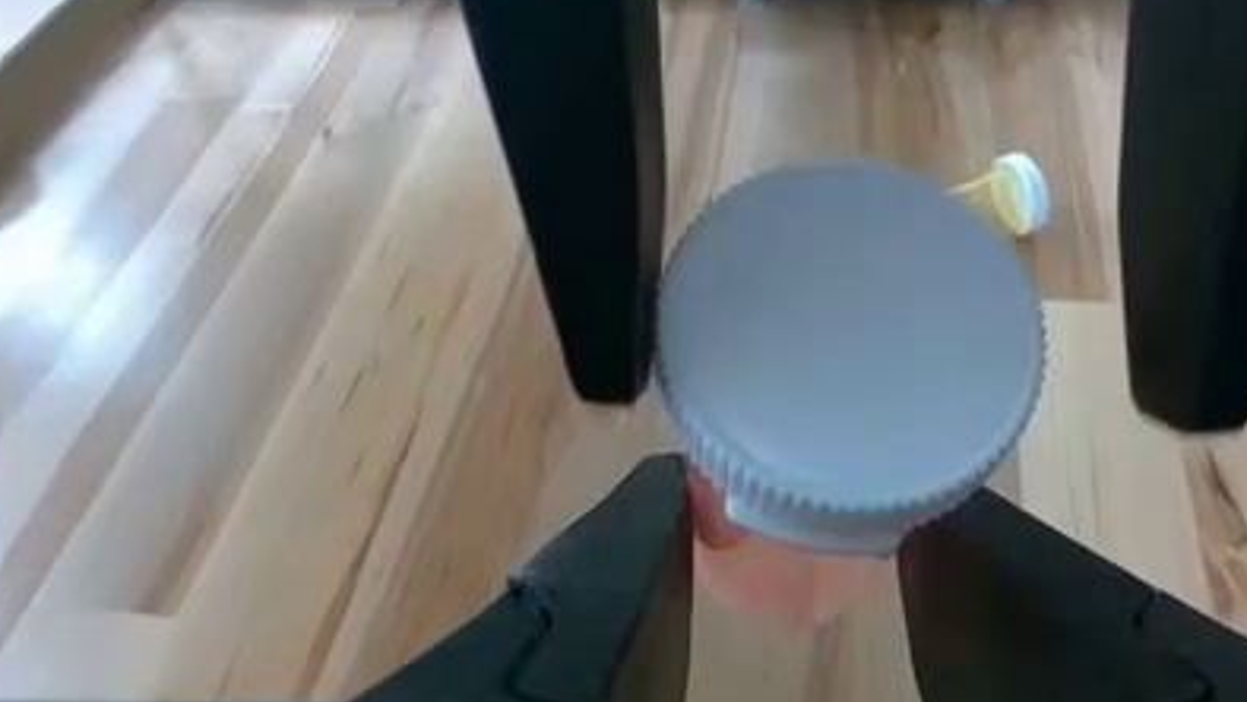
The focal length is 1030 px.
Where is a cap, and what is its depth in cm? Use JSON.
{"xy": [849, 308], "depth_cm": 7.3}
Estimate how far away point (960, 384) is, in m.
0.071
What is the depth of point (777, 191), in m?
0.078
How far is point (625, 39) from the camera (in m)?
0.074
